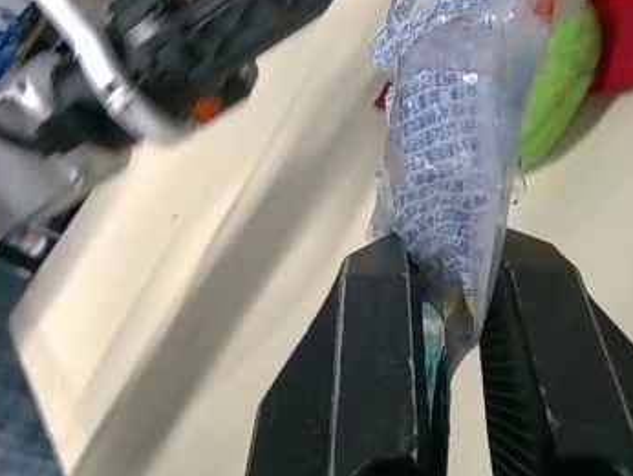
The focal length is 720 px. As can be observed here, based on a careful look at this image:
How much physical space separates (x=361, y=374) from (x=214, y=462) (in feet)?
0.93

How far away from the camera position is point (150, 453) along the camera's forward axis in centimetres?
37.6

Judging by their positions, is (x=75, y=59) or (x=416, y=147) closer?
(x=416, y=147)

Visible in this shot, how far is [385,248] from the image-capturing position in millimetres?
87

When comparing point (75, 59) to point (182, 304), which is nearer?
point (75, 59)

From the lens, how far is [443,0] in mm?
96

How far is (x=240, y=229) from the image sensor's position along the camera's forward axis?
416 mm

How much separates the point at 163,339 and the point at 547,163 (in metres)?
0.26

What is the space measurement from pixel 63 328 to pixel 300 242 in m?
0.28

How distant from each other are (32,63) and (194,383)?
0.568 ft

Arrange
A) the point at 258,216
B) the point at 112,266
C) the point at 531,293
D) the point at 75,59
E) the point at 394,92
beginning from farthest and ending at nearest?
the point at 112,266
the point at 258,216
the point at 75,59
the point at 394,92
the point at 531,293

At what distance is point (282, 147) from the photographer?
0.42m

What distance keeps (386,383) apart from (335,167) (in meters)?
0.31

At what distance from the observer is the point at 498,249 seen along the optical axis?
0.08m

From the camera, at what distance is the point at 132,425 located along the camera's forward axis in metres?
0.41

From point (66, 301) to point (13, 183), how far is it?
0.934 feet

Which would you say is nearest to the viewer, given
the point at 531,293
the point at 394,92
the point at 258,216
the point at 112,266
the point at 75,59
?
the point at 531,293

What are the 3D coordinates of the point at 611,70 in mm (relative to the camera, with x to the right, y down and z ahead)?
(105, -60, 247)

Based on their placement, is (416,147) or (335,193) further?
(335,193)

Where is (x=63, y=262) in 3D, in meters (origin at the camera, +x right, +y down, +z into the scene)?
(-0.224, 0.021, 0.652)

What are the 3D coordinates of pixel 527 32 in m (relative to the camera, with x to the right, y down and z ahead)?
(0.027, -0.027, 0.090)

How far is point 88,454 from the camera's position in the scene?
427 millimetres

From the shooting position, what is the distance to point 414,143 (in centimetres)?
9.0
